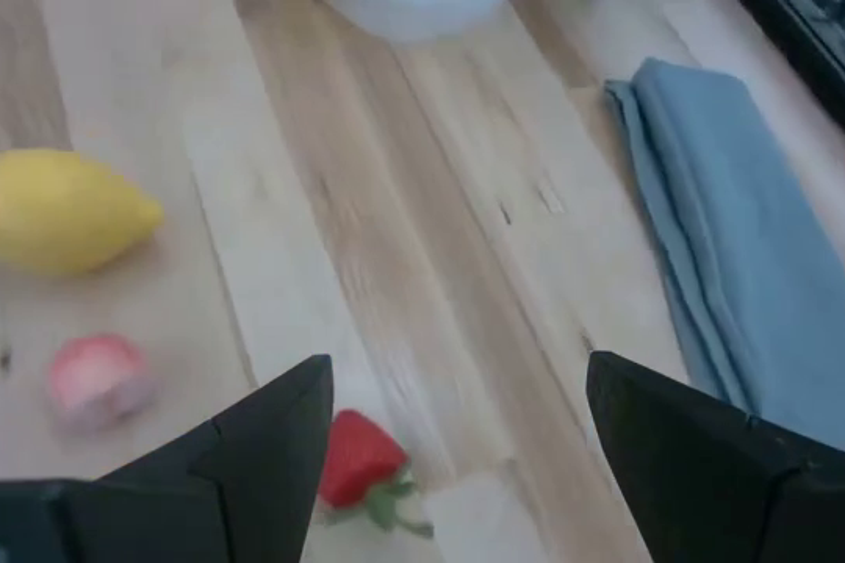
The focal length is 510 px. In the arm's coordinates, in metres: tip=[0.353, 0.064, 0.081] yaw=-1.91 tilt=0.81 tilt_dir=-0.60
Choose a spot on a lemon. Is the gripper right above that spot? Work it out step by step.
Lemon: at (46, 211)
Going straight down, the gripper lands at: (387, 423)
Error right in the image ≈ -0.115 m
Error up in the image ≈ 0.058 m
Image right, in the arm's axes = (cos(yaw), sin(yaw)) = (cos(-1.91), sin(-1.91)) = (-0.333, -0.943)
Image up, in the arm's axes = (-sin(yaw), cos(yaw)) = (0.943, -0.333)
Move = error right × image right + error up × image up = -0.115 × (-0.333, -0.943) + 0.058 × (0.943, -0.333) = (0.093, 0.089) m
New position = tip + move = (0.353, 0.064) + (0.093, 0.089) = (0.446, 0.153) m
Distance to move = √(0.093² + 0.089²) = 0.129 m
Lined up (within 0.02 m)? 0.129 ≥ 0.02, so no
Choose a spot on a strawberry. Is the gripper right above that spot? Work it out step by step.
Strawberry: at (362, 460)
Going straight down, the gripper lands at: (387, 423)
Error right in the image ≈ -0.009 m
Error up in the image ≈ -0.013 m
Image right, in the arm's axes = (cos(yaw), sin(yaw)) = (cos(-1.91), sin(-1.91)) = (-0.333, -0.943)
Image up, in the arm's axes = (-sin(yaw), cos(yaw)) = (0.943, -0.333)
Move = error right × image right + error up × image up = -0.009 × (-0.333, -0.943) + (-0.013) × (0.943, -0.333) = (-0.009, 0.013) m
New position = tip + move = (0.353, 0.064) + (-0.009, 0.013) = (0.344, 0.077) m
Distance to move = √((-0.009)² + 0.013²) = 0.016 m
Lined up (within 0.02 m)? 0.016 < 0.02, so yes
